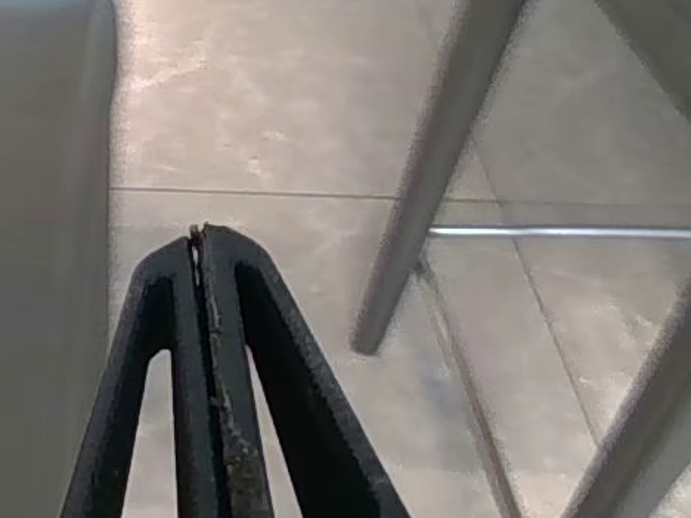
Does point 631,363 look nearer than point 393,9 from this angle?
Yes

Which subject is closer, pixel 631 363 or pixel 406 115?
pixel 631 363

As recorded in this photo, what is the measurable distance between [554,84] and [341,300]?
0.630 metres

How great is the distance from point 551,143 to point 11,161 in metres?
1.211

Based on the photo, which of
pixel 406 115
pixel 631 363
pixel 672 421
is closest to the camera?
pixel 672 421

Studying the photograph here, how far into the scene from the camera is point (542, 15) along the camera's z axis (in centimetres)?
177.0

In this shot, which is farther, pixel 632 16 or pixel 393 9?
pixel 393 9

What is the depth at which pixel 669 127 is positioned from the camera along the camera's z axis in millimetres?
1576

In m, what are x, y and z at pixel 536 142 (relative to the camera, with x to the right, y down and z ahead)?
(0.262, -0.167, 1.487)

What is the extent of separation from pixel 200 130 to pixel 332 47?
1.074 ft

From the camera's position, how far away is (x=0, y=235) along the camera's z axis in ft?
1.094

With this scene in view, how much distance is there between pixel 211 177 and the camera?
4.238 feet

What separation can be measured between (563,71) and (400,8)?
285 mm

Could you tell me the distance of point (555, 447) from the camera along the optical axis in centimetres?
107.7

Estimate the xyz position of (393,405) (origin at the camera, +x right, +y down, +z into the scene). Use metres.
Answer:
(0.046, 0.159, 1.073)

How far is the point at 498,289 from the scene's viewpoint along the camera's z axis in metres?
1.239

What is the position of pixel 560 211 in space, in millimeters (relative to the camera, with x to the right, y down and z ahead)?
(275, -62, 1383)

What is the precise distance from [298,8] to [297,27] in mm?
59

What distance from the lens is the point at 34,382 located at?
28.8 cm

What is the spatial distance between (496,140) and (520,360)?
430 mm

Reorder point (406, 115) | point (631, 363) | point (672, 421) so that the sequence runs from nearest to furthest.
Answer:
point (672, 421), point (631, 363), point (406, 115)

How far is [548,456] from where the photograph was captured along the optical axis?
106.8 cm

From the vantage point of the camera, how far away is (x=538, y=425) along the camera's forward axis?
1.096 m
